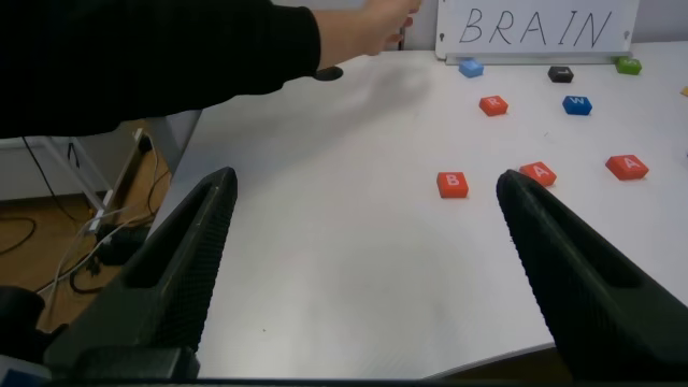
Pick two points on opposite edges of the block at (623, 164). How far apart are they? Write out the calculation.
Real span: about 3.7 cm
Edges: (615, 156), (638, 178)
Span in pixels = sqrt((638 - 615)^2 + (178 - 156)^2) = 32 px
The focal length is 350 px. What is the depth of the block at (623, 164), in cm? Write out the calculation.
Depth = focal length * real span / span in pixels = 350 * 3.7 / 32 = 40.5 cm
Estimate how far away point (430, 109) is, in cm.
54.2
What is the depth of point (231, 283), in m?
0.338
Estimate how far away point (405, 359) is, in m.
0.285
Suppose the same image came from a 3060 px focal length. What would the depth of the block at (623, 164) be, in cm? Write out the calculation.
Depth = focal length * real span / span in pixels = 3060 * 3.7 / 32 = 353.8 cm
